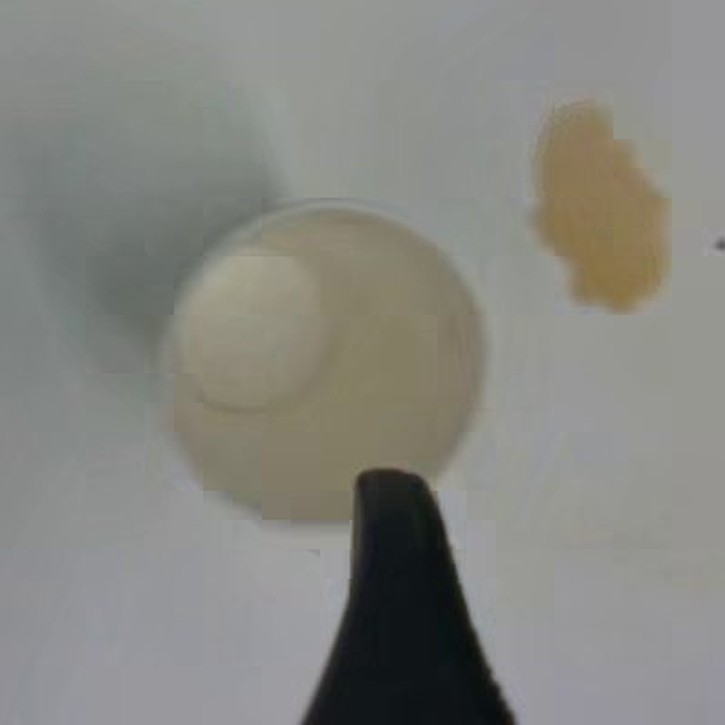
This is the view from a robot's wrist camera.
The stain seen at [599, 216] — how wide is it in reality (centimetres)? Digits only. -> 4.7
Length of the stain seen at [599, 216] (centimetres)? Digits only. -> 7.8
From this vantage point, how far off is the stain seen at [599, 216] (centimetres)? Digits only. -> 42.7
